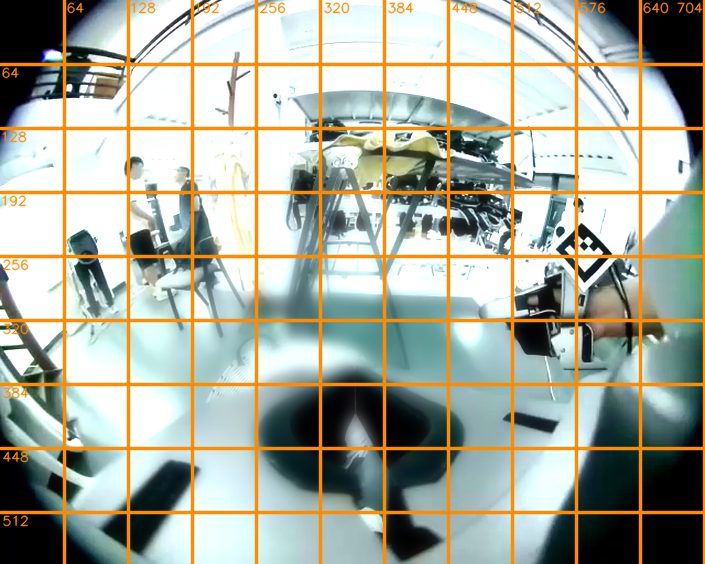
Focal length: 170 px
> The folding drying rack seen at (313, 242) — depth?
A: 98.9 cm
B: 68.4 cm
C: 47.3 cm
C: 47.3 cm
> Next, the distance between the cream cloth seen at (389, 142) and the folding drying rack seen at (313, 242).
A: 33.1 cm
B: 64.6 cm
A: 33.1 cm
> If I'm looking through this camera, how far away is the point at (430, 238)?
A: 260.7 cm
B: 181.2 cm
B: 181.2 cm
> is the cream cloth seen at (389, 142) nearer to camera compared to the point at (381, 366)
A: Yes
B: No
A: Yes
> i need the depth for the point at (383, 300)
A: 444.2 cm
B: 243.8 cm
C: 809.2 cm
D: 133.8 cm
D: 133.8 cm
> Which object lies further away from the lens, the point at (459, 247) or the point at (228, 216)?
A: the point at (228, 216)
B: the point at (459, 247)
B: the point at (459, 247)
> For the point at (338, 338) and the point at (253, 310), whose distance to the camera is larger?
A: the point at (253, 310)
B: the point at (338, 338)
A: the point at (253, 310)
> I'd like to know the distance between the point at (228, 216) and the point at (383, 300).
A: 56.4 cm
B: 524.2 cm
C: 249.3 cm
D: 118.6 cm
D: 118.6 cm
